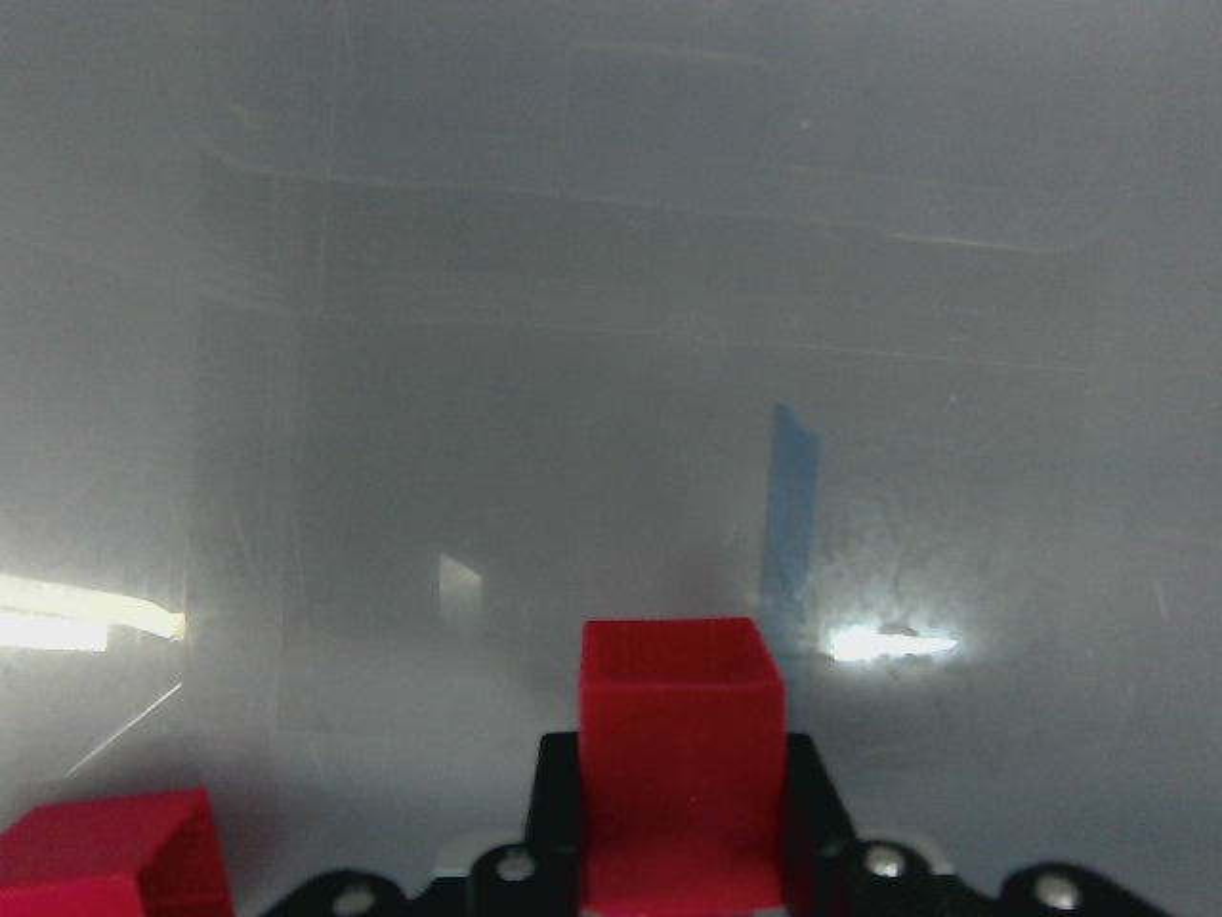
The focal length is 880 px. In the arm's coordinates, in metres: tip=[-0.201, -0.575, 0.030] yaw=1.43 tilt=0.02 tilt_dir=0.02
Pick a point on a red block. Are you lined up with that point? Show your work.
Red block: at (680, 744)
Going straight down, the gripper lands at: (684, 779)
Error right in the image ≈ -0.002 m
Error up in the image ≈ 0.016 m
Image right, in the arm's axes = (cos(yaw), sin(yaw)) = (cos(1.43), sin(1.43)) = (0.140, 0.990)
Image up, in the arm's axes = (-sin(yaw), cos(yaw)) = (-0.990, 0.140)
Move = error right × image right + error up × image up = -0.002 × (0.140, 0.990) + 0.016 × (-0.990, 0.140) = (-0.016, 0.000) m
Goal = tip + move = (-0.201, -0.575) + (-0.016, 0.000) = (-0.217, -0.575) m
Length of the move = √((-0.016)² + 0.000²) = 0.016 m
Lined up (within 0.02 m)? 0.016 < 0.02, so yes
